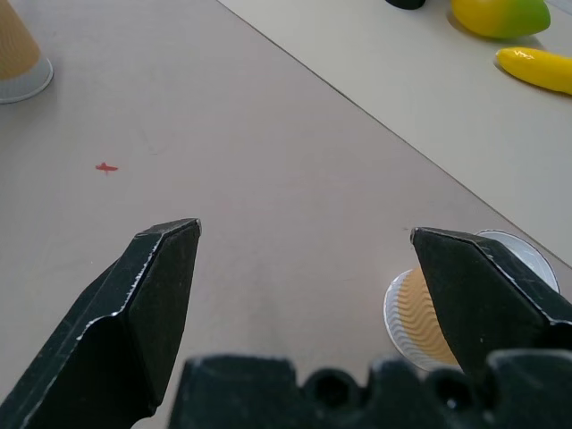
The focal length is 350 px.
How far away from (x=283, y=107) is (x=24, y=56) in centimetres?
21.4

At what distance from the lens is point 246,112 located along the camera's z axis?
319 mm

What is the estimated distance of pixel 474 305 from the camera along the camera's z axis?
7.4 cm

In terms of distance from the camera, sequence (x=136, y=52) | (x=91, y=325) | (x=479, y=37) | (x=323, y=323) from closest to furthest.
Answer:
1. (x=91, y=325)
2. (x=323, y=323)
3. (x=136, y=52)
4. (x=479, y=37)

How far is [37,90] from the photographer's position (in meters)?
0.295

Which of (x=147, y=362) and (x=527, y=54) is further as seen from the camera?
(x=527, y=54)

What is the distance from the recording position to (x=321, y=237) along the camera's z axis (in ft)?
0.850

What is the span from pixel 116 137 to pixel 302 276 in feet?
0.603

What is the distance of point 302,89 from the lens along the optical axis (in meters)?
0.348

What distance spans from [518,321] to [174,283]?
6.8cm

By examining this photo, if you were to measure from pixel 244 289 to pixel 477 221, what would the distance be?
0.199 metres

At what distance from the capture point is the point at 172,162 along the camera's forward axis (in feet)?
0.904

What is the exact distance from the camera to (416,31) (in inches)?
17.06

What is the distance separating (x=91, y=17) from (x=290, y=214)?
1.003 feet

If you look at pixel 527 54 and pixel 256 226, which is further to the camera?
pixel 527 54

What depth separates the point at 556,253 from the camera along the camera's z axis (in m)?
0.280

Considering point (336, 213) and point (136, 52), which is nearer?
point (336, 213)

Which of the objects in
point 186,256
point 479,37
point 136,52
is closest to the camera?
point 186,256

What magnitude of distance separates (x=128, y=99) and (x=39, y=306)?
7.25 inches

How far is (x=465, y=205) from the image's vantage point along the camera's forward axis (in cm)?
29.5

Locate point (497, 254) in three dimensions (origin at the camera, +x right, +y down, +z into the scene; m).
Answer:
(0.044, 0.008, 0.072)

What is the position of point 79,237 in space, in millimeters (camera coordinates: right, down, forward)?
(-133, 16, 232)

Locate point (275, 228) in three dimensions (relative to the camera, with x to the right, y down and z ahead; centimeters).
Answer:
(-0.4, 1.1, 25.8)
